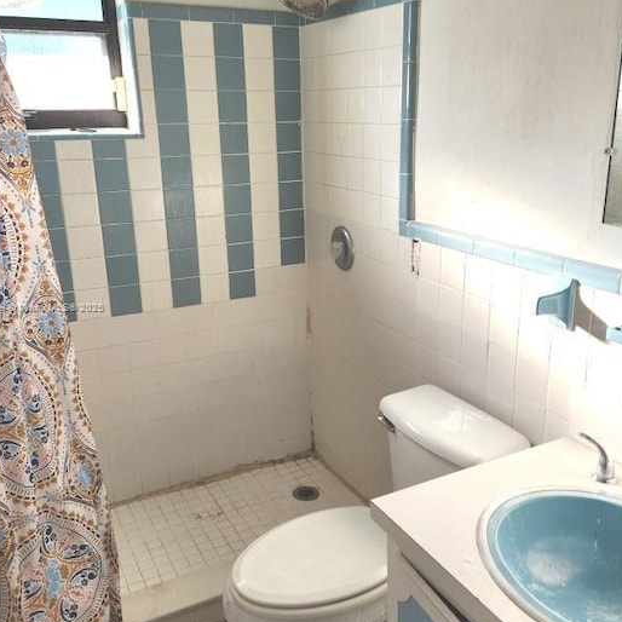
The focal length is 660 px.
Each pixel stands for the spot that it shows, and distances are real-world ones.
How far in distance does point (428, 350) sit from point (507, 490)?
28.6 inches

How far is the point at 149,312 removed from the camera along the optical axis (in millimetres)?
2499

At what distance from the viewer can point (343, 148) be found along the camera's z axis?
230 centimetres

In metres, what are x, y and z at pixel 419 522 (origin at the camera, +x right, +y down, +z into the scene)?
(0.20, 0.39, 1.22)

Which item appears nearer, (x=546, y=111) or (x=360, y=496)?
(x=546, y=111)

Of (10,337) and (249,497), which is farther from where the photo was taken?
(249,497)

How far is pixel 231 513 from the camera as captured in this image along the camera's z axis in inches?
100

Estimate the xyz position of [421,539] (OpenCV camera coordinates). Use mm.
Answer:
(197, 406, 1174)

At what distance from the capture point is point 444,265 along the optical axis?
1856 mm

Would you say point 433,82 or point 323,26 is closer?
point 433,82

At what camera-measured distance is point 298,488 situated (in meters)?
2.70

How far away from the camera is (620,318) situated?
1343 millimetres

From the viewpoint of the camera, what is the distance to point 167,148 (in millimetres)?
2373

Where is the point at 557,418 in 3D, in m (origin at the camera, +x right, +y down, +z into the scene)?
(0.58, 0.25, 1.54)

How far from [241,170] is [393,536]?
1635 mm

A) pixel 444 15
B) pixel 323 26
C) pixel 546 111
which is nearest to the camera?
pixel 546 111

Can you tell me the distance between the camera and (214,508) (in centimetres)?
258

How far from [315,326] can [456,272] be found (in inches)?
40.1

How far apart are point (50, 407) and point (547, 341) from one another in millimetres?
1215

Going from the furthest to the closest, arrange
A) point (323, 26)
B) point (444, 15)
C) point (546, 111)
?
point (323, 26) → point (444, 15) → point (546, 111)

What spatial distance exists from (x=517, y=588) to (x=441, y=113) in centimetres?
124

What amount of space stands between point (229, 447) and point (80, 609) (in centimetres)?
105

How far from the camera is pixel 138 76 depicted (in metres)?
2.27
